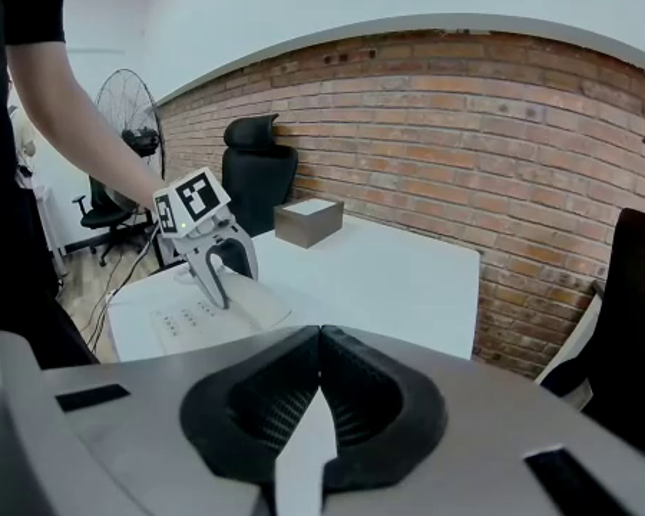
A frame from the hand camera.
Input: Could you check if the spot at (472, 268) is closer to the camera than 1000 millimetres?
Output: Yes
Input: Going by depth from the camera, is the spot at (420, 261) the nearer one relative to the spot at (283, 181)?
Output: Yes
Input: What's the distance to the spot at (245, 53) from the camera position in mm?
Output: 693 millimetres
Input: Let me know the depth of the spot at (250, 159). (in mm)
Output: 944 millimetres
